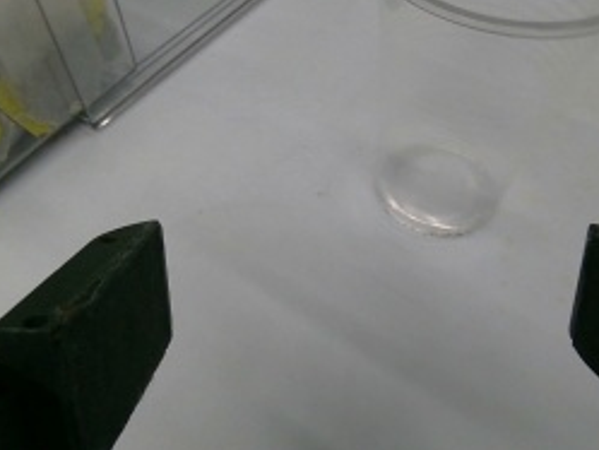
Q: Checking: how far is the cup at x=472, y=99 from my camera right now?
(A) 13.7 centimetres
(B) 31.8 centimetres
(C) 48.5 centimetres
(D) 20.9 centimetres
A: (A) 13.7 centimetres
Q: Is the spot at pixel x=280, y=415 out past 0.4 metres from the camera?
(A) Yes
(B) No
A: (B) No
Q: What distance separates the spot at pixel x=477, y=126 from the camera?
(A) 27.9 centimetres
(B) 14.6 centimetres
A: (B) 14.6 centimetres
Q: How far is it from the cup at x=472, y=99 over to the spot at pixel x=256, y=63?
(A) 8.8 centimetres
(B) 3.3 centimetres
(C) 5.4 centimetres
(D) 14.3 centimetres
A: (D) 14.3 centimetres
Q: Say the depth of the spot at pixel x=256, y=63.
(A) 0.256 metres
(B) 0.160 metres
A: (A) 0.256 metres
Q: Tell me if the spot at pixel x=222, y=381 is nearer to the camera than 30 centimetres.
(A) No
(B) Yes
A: (B) Yes
